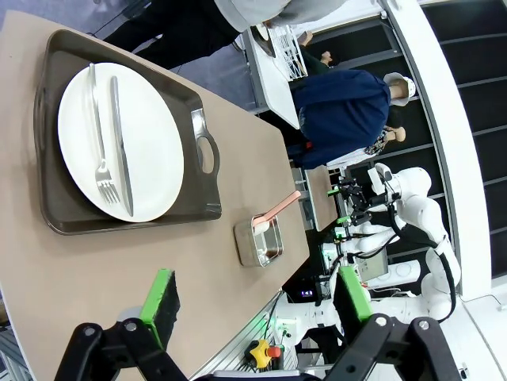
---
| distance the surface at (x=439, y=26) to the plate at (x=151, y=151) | 4.80m |
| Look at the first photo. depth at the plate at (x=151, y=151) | 0.46m |
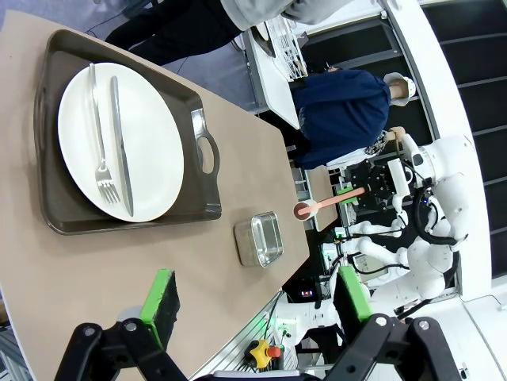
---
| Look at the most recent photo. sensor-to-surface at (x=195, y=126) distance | 0.61m |
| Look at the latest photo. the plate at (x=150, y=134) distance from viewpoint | 0.46m |
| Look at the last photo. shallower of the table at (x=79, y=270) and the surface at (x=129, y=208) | The table at (x=79, y=270) |
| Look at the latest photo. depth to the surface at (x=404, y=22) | 3.41m |
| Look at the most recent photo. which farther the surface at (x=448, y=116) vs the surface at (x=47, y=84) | The surface at (x=448, y=116) |
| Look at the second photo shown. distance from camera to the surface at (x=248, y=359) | 0.86m |
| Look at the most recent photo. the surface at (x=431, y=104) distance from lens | 3.46m |
